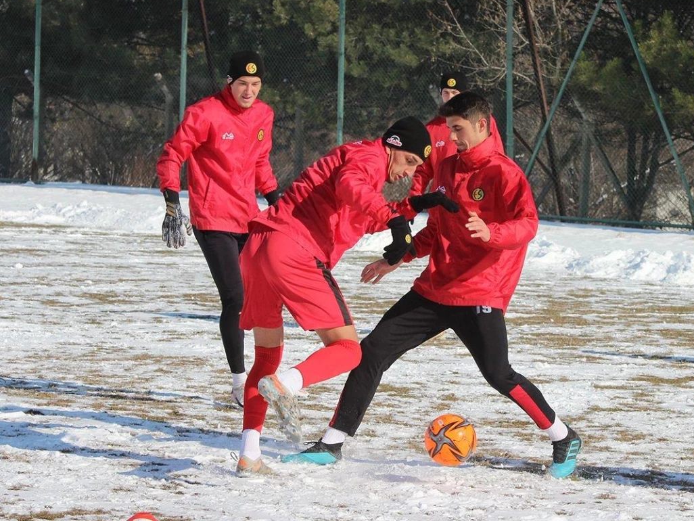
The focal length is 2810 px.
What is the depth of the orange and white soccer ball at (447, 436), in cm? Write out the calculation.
Edges: (450, 413), (450, 466)
Actual size ≈ 24.0 cm
Apparent size = 466 − 413 = 53 px
Distance from the camera = focal length × actual size ÷ apparent size = 2810 × 24.0 ÷ 53 = 1272.5 cm
